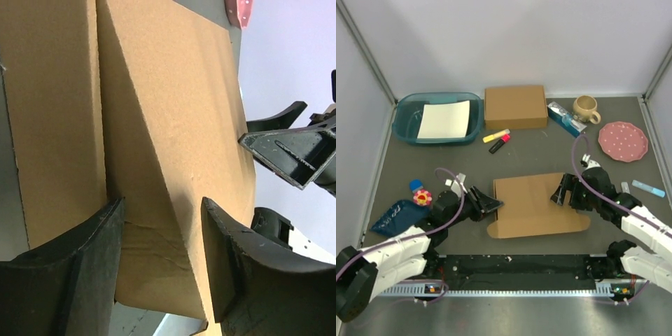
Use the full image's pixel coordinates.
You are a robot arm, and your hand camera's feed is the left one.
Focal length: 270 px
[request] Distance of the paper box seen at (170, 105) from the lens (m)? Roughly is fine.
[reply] 0.15m from the camera.
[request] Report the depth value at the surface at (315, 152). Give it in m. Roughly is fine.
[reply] 0.28m or so.
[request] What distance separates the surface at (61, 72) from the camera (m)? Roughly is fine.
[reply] Somewhere near 0.13m.
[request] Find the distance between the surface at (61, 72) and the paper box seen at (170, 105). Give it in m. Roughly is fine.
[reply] approx 0.06m
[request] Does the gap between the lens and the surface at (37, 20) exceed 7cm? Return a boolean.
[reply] True
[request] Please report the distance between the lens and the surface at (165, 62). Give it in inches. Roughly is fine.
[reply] Looks like 6in.
